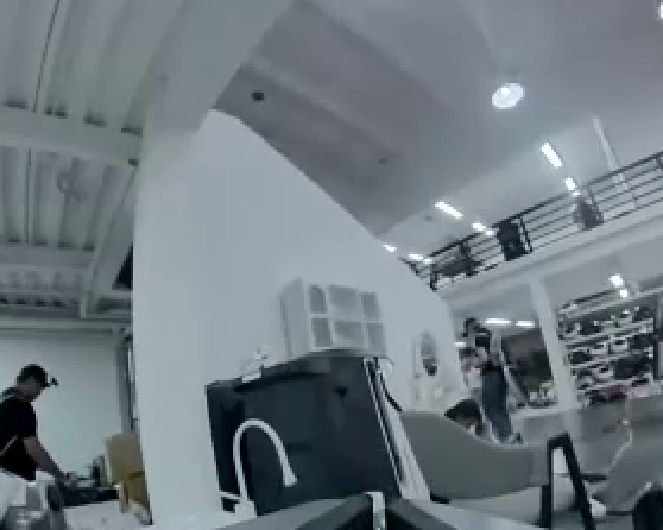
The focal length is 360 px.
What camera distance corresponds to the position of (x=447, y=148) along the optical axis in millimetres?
5776

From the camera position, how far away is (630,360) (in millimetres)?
4038

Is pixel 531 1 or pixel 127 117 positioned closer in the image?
pixel 127 117

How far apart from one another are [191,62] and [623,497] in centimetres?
303.6

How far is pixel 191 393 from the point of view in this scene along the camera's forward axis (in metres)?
1.37

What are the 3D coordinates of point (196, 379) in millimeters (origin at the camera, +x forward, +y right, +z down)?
(1404, -569, 455)

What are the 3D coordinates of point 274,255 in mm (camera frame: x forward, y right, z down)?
(3003, -474, -83)

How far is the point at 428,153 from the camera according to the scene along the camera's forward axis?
589.6cm

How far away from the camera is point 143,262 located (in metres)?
1.56

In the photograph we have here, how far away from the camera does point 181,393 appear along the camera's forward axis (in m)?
1.35

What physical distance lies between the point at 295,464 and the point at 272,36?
514.1 cm

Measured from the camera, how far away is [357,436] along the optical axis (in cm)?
122.0

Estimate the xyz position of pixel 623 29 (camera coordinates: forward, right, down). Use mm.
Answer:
(3673, 3873, -3494)

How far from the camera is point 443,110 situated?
5280 mm

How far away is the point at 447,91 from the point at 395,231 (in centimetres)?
280.9

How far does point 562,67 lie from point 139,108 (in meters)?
5.43

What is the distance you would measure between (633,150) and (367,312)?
5.14 meters

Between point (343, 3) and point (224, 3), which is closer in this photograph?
point (224, 3)

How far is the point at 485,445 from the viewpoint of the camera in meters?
0.74

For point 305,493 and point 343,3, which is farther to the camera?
point 343,3

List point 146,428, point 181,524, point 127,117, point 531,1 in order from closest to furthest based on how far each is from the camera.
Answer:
point 181,524 < point 146,428 < point 127,117 < point 531,1

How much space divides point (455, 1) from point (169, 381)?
5152 millimetres

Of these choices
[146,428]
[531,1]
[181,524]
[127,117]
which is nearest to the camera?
[181,524]
